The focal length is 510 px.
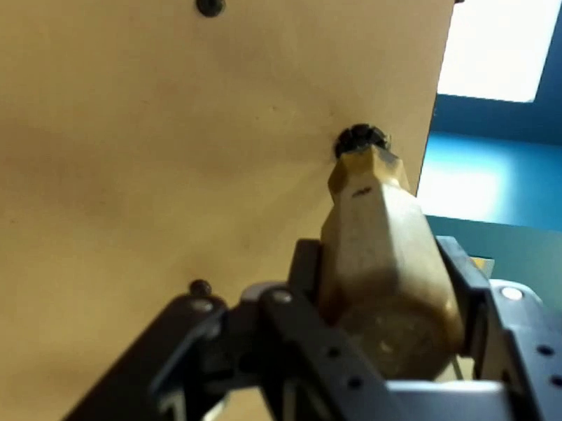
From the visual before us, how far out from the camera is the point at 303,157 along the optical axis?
0.292 metres

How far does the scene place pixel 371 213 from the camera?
155mm

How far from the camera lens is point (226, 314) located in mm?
117

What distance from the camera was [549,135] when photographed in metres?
3.485

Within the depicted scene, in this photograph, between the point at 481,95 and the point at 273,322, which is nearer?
the point at 273,322

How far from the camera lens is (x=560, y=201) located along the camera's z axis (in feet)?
8.358

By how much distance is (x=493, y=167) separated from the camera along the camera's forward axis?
300.0 centimetres

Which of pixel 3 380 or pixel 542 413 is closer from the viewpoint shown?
pixel 542 413

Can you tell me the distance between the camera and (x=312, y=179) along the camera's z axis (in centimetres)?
29.6

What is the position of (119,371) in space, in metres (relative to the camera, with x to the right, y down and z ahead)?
(-0.030, 0.030, 0.097)

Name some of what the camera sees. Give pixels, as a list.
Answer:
- dark bushing (360, 136)

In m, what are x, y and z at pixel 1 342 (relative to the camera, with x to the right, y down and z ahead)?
(-0.204, 0.096, 0.373)

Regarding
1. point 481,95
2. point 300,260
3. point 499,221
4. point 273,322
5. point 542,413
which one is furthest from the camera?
point 481,95

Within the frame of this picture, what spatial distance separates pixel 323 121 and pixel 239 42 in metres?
0.062

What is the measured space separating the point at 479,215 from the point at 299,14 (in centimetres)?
224.6

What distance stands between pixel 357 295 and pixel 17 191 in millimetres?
277

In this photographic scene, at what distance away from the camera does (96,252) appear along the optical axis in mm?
334

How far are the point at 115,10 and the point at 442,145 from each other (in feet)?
10.958
